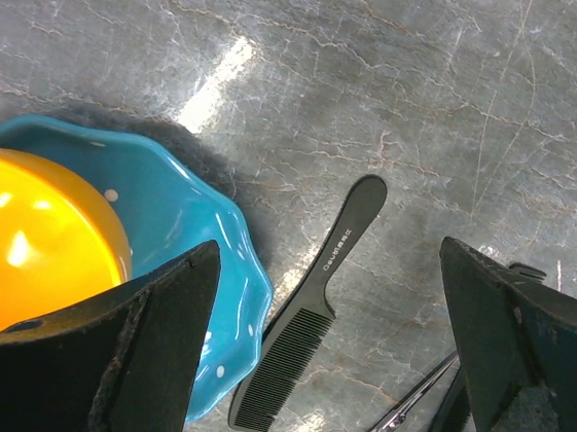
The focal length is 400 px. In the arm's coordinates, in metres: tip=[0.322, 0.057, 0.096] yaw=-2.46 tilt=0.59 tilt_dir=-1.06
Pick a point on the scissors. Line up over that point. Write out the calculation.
Scissors: at (391, 422)
Where the gripper would land: (314, 188)
Error right in the image ≈ 0.055 m
Error up in the image ≈ -0.183 m
Image right, in the arm's axes = (cos(yaw), sin(yaw)) = (cos(-2.46), sin(-2.46)) = (-0.777, -0.630)
Image up, in the arm's axes = (-sin(yaw), cos(yaw)) = (0.630, -0.777)
Move = error right * image right + error up * image up = 0.055 * (-0.777, -0.630) + (-0.183) * (0.630, -0.777) = (-0.158, 0.108) m
Goal = tip + move = (0.322, 0.057) + (-0.158, 0.108) = (0.164, 0.165) m
Distance to move = sqrt((-0.158)^2 + 0.108^2) = 0.191 m
Lined up already (within 0.02 m)? 0.191 >= 0.02, so no
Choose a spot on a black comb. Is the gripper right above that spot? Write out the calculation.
Black comb: at (299, 326)
Where the gripper would land: (314, 188)
Error right in the image ≈ -0.011 m
Error up in the image ≈ -0.093 m
Image right, in the arm's axes = (cos(yaw), sin(yaw)) = (cos(-2.46), sin(-2.46)) = (-0.777, -0.630)
Image up, in the arm's axes = (-sin(yaw), cos(yaw)) = (0.630, -0.777)
Move = error right * image right + error up * image up = -0.011 * (-0.777, -0.630) + (-0.093) * (0.630, -0.777) = (-0.050, 0.079) m
Goal = tip + move = (0.322, 0.057) + (-0.050, 0.079) = (0.272, 0.136) m
Distance to move = sqrt((-0.050)^2 + 0.079^2) = 0.093 m
Lined up (within 0.02 m)? 0.093 >= 0.02, so no
